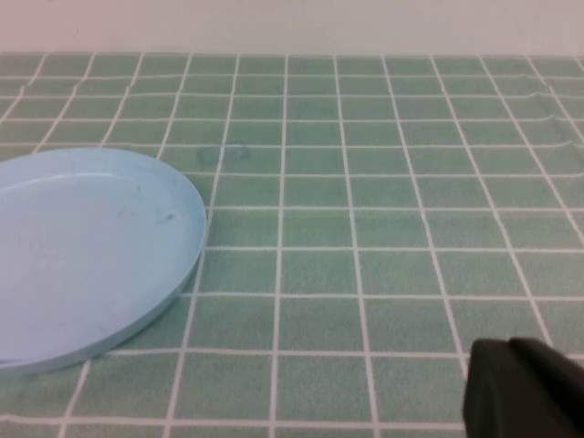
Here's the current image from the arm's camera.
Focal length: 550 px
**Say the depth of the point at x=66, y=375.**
around 28.8 cm

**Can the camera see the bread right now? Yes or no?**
no

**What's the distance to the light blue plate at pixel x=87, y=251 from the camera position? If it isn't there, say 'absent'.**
around 35.5 cm

